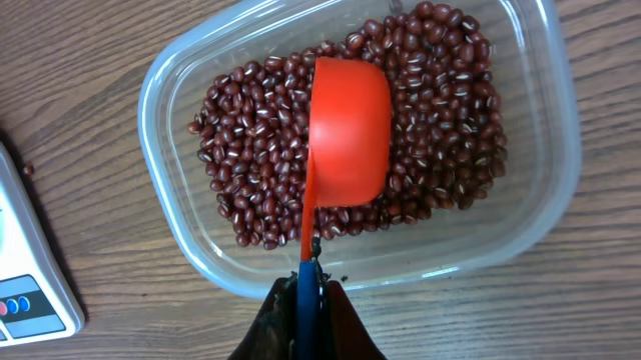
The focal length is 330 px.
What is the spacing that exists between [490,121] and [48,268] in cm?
32.1

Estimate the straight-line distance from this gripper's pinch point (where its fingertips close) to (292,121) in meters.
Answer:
0.08

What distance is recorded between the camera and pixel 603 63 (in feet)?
0.51

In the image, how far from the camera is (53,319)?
26.1cm

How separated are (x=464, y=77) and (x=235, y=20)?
9.4cm

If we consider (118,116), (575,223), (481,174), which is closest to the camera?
(481,174)

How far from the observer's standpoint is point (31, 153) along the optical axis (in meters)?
0.25

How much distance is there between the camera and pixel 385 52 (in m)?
0.14

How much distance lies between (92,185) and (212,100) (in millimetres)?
157

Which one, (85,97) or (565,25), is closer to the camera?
(565,25)

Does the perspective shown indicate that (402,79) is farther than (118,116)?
No

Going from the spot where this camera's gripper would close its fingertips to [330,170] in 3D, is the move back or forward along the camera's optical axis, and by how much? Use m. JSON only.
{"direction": "forward", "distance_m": 0.022}

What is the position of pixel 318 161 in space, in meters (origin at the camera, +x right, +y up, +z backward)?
(0.000, 0.006, -0.116)

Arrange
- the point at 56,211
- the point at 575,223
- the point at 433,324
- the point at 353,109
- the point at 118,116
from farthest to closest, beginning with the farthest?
the point at 56,211 > the point at 118,116 > the point at 433,324 > the point at 575,223 > the point at 353,109

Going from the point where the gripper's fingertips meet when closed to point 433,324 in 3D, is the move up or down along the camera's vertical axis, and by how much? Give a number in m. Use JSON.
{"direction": "down", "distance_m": 0.056}

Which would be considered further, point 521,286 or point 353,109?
point 521,286

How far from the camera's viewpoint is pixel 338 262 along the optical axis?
0.680 feet

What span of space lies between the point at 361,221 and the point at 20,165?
11.03 inches

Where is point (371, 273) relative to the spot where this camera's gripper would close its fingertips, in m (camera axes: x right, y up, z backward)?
(0.021, -0.002, -0.032)

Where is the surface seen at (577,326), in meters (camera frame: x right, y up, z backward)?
(0.146, -0.083, -0.181)

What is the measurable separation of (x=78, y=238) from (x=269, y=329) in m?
0.27

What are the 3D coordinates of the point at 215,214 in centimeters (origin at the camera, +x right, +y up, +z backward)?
(-7.0, -2.5, -22.2)

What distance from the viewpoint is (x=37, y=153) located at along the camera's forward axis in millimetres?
251

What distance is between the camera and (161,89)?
0.13 metres

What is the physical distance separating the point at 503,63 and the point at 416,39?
0.194 feet

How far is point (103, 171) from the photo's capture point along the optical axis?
0.786 ft

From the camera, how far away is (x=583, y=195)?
0.548 feet
